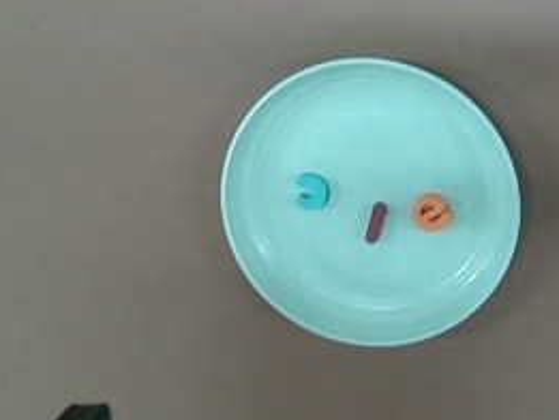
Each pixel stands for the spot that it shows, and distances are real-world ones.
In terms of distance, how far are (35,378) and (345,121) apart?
323mm

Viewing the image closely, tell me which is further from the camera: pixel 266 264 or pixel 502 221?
pixel 266 264

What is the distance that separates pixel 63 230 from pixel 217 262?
4.57 inches

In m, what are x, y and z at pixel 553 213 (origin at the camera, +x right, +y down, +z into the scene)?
(0.181, 0.003, 0.535)

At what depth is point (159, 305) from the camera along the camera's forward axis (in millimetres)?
637

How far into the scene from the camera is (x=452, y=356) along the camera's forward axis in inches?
23.21

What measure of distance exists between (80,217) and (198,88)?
134 mm

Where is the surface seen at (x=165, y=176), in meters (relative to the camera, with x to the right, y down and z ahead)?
(-0.077, -0.025, 0.601)

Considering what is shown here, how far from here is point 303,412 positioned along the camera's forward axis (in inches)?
25.05

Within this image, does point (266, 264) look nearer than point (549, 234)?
No

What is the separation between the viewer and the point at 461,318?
0.550 meters

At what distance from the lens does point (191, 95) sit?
0.575 meters

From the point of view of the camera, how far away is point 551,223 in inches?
21.18

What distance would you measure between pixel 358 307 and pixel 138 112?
203 mm

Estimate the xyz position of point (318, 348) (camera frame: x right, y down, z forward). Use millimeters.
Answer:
(30, 98, 615)

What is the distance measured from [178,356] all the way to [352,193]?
0.189 metres

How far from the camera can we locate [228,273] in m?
0.614

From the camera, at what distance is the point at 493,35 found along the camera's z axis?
507 millimetres

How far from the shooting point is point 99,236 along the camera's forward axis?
630 millimetres

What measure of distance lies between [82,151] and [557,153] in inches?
12.97
